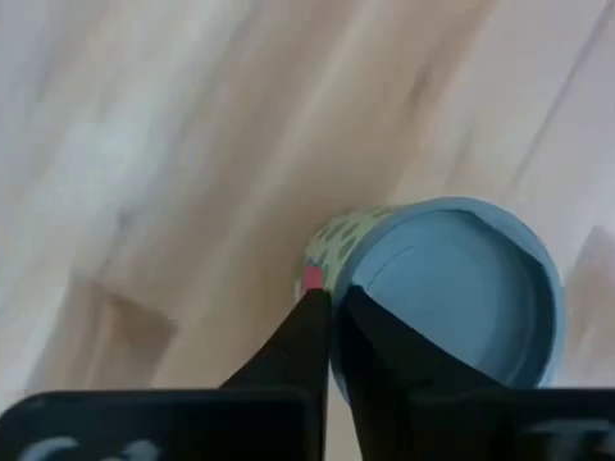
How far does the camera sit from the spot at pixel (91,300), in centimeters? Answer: 14.0cm
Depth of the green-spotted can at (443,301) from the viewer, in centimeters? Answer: 12.7cm
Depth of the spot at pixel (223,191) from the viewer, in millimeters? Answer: 147mm
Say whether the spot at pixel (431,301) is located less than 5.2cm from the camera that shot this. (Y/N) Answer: N
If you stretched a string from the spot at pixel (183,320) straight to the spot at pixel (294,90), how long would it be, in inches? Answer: 3.6in
